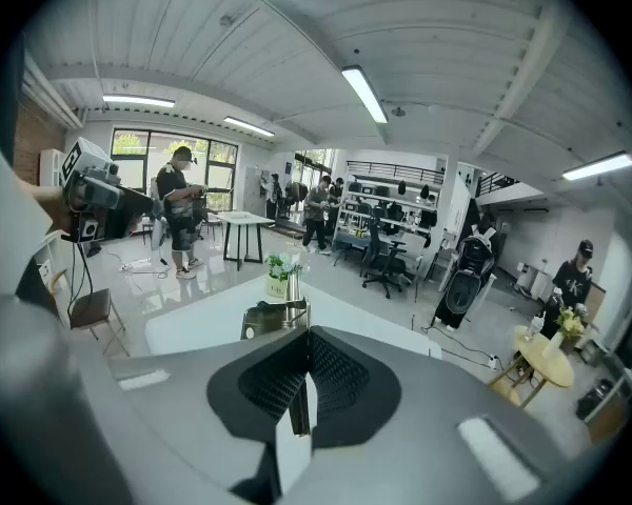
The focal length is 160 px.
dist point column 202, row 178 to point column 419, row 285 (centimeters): 606
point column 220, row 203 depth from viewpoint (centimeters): 454
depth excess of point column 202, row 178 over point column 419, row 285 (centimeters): 114
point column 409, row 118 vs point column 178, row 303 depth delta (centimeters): 61
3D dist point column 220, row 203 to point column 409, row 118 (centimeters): 535
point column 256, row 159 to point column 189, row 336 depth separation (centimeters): 429
